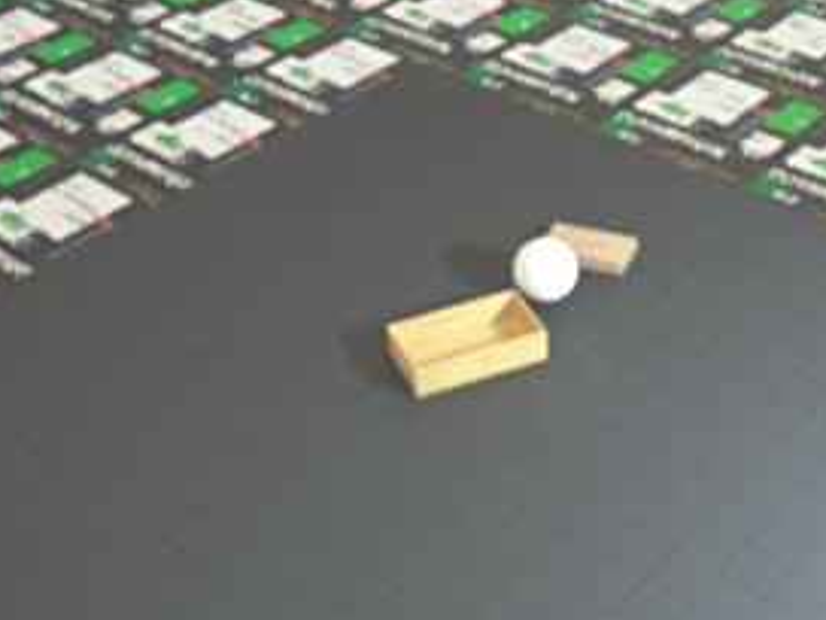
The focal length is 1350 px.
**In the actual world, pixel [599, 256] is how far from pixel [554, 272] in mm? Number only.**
75

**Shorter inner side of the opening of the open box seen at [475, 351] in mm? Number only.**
58

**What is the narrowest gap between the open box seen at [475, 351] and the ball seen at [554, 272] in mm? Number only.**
12

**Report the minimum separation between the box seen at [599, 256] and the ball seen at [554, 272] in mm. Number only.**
24

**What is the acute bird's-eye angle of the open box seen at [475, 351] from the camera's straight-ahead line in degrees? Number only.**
73

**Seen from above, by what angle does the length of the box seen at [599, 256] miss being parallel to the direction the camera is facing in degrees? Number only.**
62

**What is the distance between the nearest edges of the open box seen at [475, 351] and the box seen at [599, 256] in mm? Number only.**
84

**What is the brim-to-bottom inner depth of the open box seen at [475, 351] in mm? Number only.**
25

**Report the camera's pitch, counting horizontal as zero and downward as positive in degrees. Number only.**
37

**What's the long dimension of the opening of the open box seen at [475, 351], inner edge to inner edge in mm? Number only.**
107

